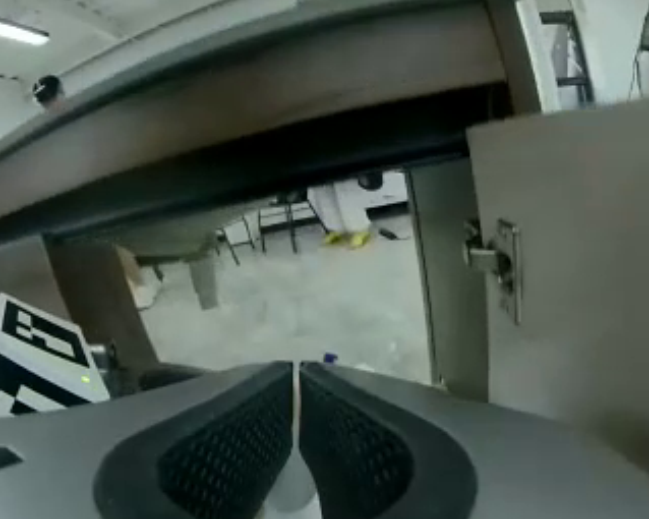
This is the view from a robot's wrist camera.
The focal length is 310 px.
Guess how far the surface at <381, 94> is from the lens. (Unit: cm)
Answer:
16.0 cm
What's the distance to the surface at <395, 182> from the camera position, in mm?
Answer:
2716 mm
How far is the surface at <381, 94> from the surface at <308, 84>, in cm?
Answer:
4.3 cm
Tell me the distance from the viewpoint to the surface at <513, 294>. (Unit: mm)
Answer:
164 mm
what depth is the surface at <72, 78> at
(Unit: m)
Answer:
2.817 m
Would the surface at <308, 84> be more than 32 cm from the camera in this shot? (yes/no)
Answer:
no
